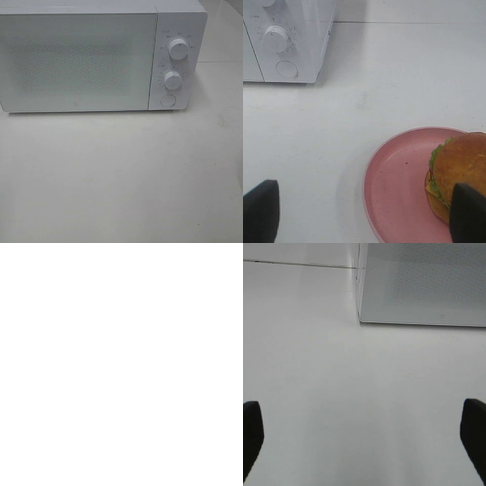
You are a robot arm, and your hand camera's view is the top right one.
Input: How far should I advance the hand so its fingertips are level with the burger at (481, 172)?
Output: ~15.1 cm
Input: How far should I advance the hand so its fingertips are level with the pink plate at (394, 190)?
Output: ~23.4 cm
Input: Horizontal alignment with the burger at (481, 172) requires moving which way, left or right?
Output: right
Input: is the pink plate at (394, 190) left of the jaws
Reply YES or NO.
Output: NO
